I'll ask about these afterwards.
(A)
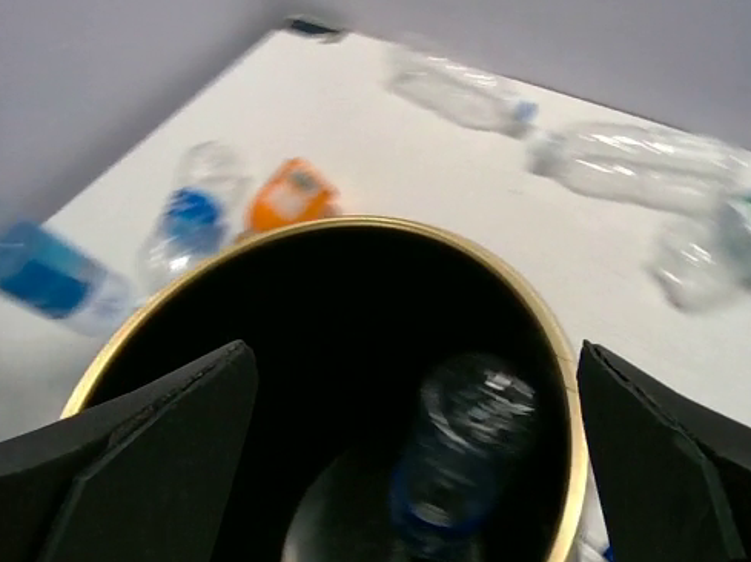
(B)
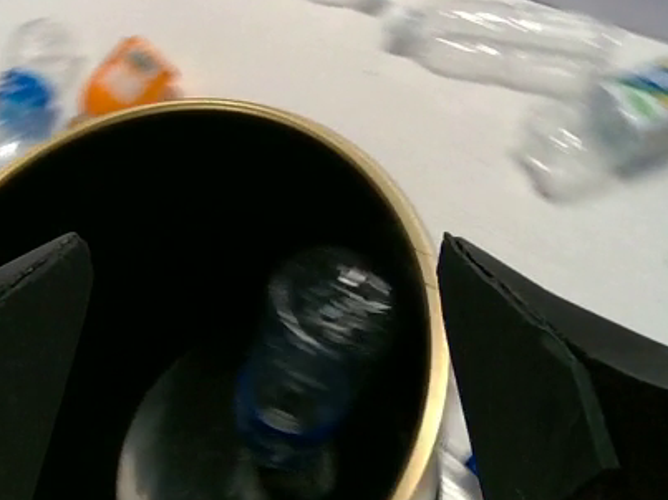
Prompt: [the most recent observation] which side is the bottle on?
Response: Right.

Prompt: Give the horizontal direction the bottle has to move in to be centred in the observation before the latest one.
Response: Left.

